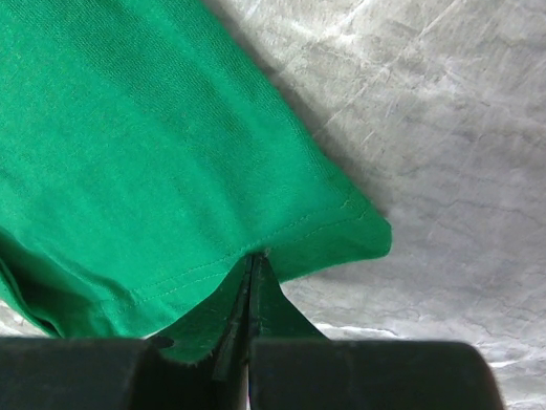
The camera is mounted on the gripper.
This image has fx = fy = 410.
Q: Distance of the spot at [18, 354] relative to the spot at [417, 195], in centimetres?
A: 10.7 centimetres
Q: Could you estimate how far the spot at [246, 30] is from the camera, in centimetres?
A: 9.9 centimetres
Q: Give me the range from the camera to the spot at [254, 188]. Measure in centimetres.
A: 12.9 centimetres
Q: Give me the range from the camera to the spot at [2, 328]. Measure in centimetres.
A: 24.8 centimetres
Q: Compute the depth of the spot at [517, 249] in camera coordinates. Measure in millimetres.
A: 122 millimetres
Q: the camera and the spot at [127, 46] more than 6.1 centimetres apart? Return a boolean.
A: true
